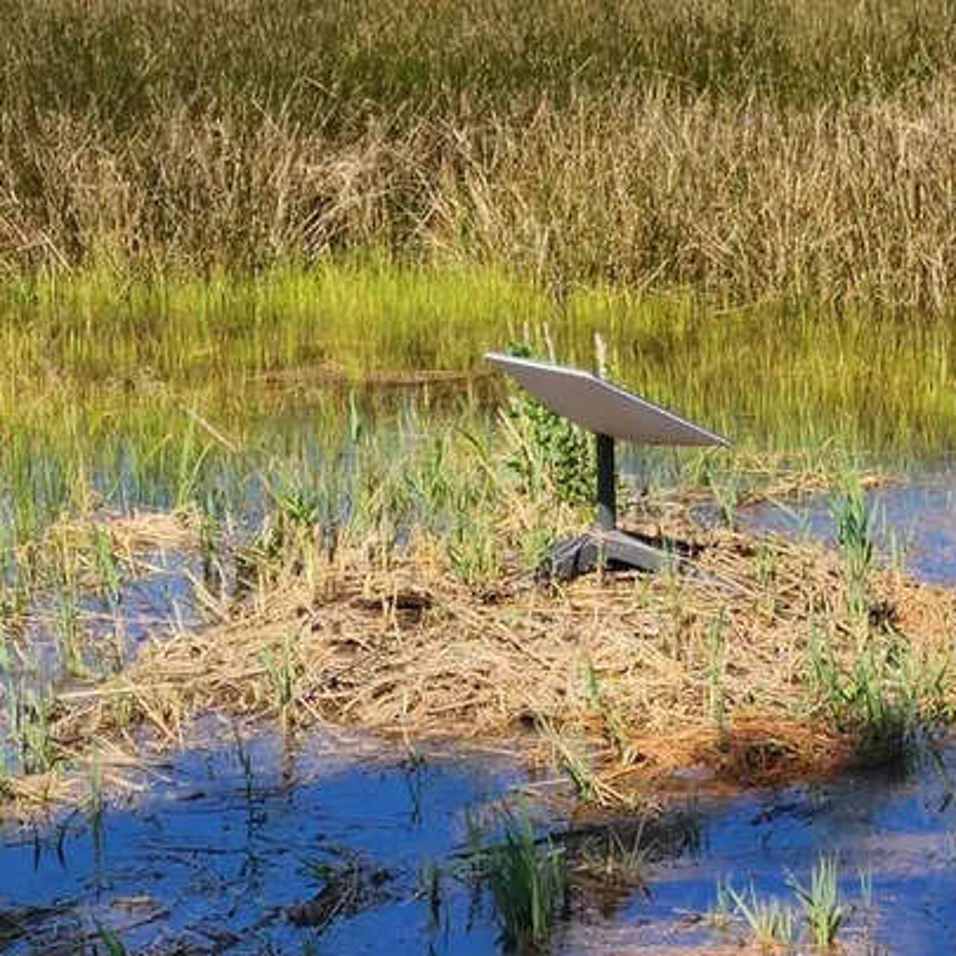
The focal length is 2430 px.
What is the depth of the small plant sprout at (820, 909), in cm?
452.7
